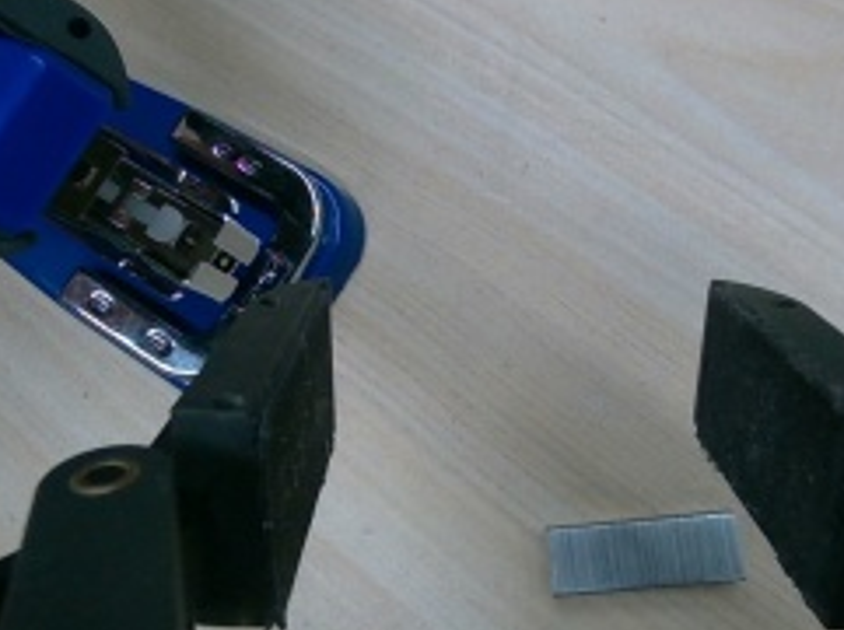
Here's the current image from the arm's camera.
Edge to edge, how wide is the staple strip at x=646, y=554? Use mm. 13 millimeters.
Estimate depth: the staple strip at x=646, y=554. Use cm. 14.3 centimeters.
